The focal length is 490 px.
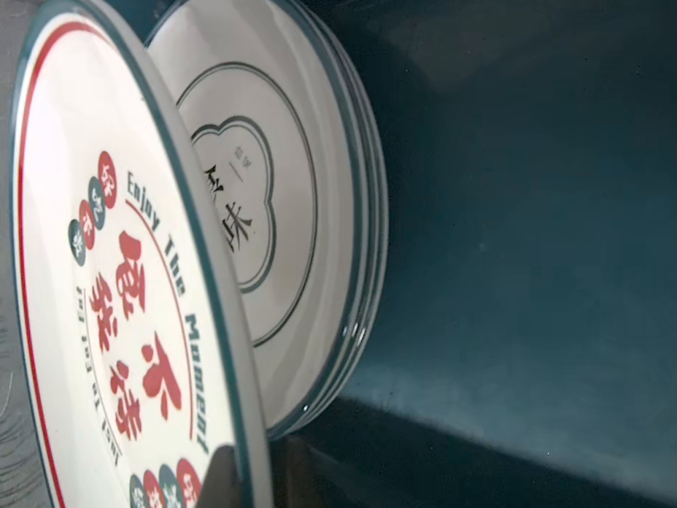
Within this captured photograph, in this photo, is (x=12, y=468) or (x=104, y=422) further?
(x=12, y=468)

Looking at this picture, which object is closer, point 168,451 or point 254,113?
point 168,451

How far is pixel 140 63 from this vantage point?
9.1cm

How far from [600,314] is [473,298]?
3.8 centimetres

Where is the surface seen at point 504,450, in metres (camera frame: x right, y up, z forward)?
(0.054, -0.061, 0.189)

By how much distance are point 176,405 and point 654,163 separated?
0.150 meters

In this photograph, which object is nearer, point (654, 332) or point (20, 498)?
point (654, 332)

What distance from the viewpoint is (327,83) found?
0.176 meters

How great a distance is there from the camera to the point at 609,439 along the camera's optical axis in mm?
169

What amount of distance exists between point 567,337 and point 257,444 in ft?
0.408

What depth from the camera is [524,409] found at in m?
0.183

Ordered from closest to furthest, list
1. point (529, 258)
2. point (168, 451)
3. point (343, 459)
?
point (168, 451) → point (529, 258) → point (343, 459)

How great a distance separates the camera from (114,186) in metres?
0.147

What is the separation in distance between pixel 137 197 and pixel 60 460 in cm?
13.9

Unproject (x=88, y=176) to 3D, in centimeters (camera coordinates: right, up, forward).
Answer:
(-8.7, 2.5, 15.7)

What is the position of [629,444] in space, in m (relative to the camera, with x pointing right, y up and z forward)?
(0.081, -0.049, 0.166)

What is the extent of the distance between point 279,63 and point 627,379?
0.152 meters

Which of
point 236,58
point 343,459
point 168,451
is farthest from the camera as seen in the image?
point 343,459

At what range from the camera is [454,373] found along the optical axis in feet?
0.649

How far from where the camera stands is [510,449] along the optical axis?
0.617 feet

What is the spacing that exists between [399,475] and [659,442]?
0.092 meters

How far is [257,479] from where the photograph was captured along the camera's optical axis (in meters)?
0.078

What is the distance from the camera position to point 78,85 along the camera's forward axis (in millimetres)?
134
